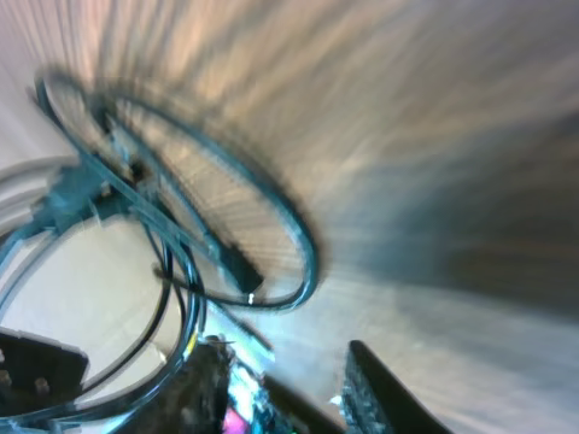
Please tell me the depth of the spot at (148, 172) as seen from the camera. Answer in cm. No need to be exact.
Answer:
17 cm
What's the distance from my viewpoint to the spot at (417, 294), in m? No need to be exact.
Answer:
0.09 m
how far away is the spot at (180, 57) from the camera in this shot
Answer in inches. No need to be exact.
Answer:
3 in
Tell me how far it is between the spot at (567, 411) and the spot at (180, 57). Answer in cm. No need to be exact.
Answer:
11 cm
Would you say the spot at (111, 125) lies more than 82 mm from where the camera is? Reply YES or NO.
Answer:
YES
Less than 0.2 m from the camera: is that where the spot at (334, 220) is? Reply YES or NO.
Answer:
YES
